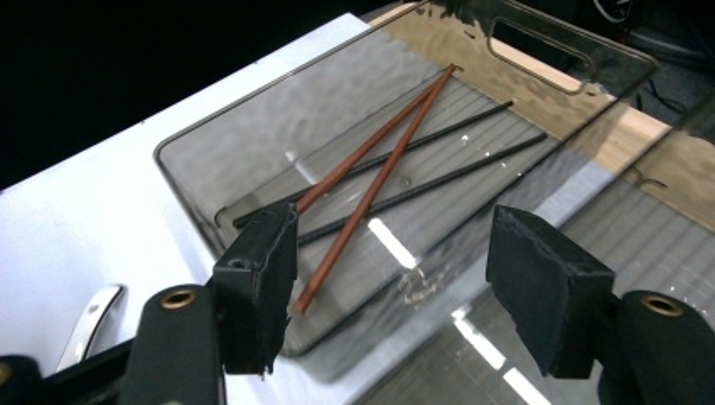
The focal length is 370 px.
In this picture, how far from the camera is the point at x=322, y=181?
26.9 centimetres.

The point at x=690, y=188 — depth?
23.1 centimetres.

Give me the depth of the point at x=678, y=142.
22.2 centimetres.

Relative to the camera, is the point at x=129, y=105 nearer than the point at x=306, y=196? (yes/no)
No.

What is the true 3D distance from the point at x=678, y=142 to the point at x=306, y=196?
23.9 centimetres.

